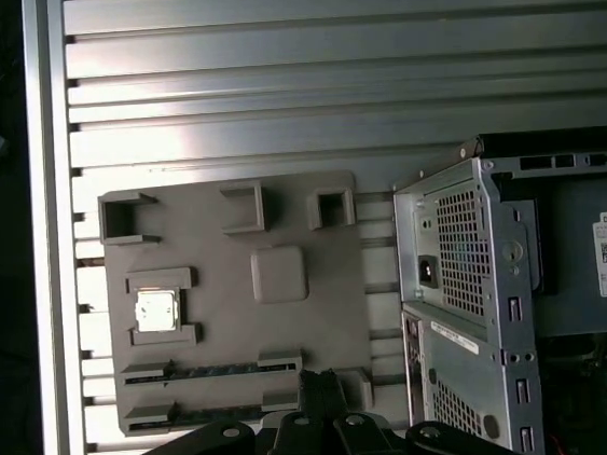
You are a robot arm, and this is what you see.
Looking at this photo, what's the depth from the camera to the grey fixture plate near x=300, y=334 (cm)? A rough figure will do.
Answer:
36 cm from the camera.
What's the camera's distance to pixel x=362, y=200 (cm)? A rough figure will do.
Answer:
Approximately 38 cm.
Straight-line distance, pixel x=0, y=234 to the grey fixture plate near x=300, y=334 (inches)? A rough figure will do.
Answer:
It comes to 46 in.
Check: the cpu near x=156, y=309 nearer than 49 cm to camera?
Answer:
yes
